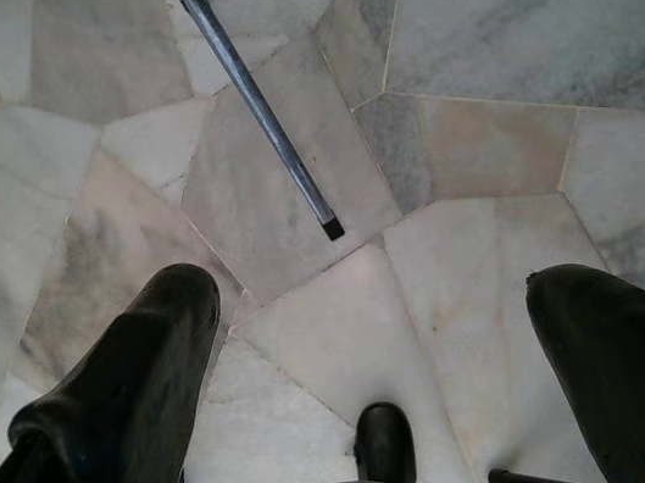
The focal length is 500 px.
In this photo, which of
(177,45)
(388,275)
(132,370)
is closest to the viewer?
(132,370)

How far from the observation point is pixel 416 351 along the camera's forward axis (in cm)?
64.2

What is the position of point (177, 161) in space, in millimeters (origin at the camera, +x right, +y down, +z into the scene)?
(-221, -122, 737)

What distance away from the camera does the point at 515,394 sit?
2.020ft

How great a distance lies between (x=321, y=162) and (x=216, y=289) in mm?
612

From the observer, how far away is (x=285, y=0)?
2.458 feet

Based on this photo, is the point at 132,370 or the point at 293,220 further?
the point at 293,220

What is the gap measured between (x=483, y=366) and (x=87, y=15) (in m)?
0.84

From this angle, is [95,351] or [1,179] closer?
[95,351]

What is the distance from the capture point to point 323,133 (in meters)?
0.71

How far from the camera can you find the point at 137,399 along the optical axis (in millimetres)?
64

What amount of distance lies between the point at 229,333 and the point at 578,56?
0.60m

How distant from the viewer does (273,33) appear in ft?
2.44

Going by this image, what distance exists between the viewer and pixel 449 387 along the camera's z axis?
0.63 metres

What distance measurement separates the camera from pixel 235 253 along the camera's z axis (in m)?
0.70

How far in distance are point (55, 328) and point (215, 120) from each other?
1.317 ft

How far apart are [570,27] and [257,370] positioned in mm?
630

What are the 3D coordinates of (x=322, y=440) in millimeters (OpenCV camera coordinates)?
(0, 261, 640)

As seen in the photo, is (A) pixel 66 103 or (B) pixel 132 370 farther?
(A) pixel 66 103

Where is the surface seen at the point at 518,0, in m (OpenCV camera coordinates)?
(0.273, -0.335, 0.696)

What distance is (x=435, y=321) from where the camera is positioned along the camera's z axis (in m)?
0.65

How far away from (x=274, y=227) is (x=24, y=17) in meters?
0.61

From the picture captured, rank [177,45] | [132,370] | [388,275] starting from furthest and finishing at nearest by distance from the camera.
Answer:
[177,45] → [388,275] → [132,370]
